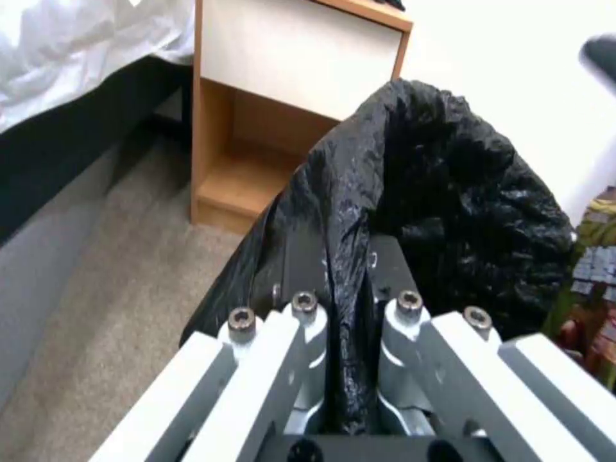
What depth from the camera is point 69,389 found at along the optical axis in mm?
462

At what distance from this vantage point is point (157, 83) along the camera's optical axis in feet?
2.197

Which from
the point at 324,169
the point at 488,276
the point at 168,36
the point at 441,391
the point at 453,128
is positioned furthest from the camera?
the point at 168,36

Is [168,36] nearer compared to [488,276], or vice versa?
[488,276]

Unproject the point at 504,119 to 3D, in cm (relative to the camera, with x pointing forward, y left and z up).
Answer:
(88.2, -55.6, 23.6)

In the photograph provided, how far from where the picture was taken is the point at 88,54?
1.168 ft

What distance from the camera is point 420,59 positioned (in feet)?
2.756

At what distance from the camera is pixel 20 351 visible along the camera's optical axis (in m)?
0.438

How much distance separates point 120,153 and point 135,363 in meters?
0.540

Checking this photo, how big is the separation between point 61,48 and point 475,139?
15.05 inches

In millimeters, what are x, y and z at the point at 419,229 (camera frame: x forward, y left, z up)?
(183, -65, 1)

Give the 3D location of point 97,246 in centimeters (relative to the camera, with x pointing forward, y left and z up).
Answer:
(64.7, 43.4, -2.4)

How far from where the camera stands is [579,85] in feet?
2.735

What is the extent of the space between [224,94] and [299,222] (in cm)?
76.3

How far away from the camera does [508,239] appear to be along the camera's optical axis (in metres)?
0.176

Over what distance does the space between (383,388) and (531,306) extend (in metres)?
0.134

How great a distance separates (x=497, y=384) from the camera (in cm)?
6.5

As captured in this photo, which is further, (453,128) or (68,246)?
(68,246)

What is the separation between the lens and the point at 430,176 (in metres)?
0.167

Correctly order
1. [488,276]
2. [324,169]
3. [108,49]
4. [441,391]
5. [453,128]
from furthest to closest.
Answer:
1. [108,49]
2. [488,276]
3. [453,128]
4. [324,169]
5. [441,391]

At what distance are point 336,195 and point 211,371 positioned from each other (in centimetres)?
6.4

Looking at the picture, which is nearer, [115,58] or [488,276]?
[488,276]

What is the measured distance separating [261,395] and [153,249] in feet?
2.259
